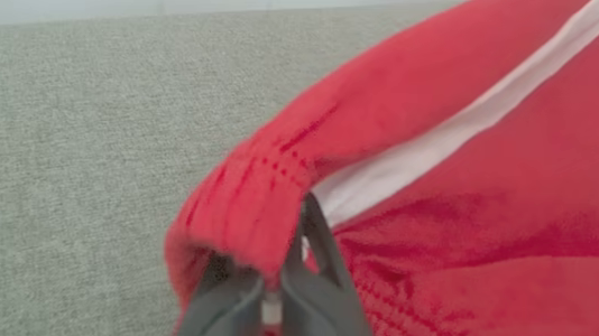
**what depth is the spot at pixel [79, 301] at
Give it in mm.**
Roughly 158 mm.

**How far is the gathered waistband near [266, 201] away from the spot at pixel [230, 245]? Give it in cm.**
Roughly 1.1 cm.

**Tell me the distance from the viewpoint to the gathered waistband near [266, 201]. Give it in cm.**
Roughly 9.4 cm.

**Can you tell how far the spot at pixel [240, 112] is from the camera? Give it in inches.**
Roughly 9.7 in.

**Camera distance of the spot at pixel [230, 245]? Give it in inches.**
Roughly 3.4 in.

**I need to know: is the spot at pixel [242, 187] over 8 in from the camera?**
No.

